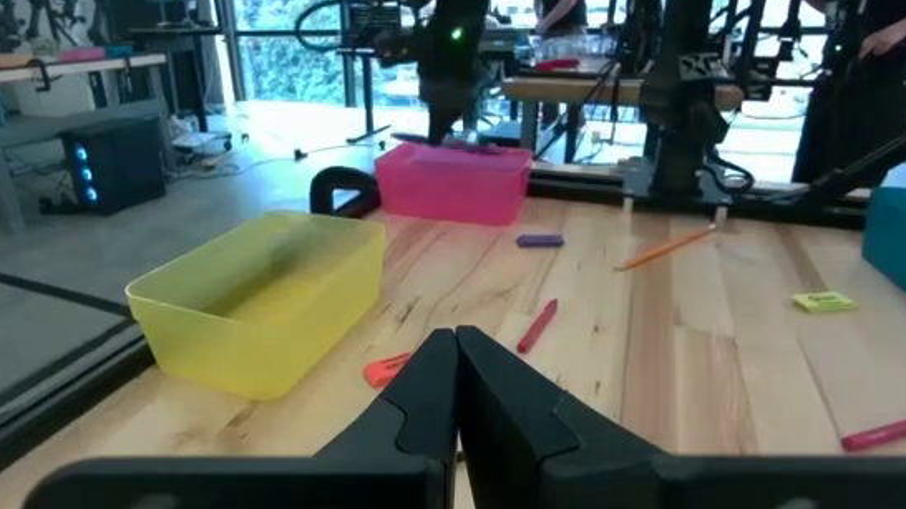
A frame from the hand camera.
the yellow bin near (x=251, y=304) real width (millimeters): 193
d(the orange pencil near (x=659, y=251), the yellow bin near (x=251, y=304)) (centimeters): 41.9
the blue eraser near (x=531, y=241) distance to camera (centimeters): 59.2
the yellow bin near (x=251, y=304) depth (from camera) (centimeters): 47.4
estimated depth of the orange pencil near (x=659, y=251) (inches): 22.3
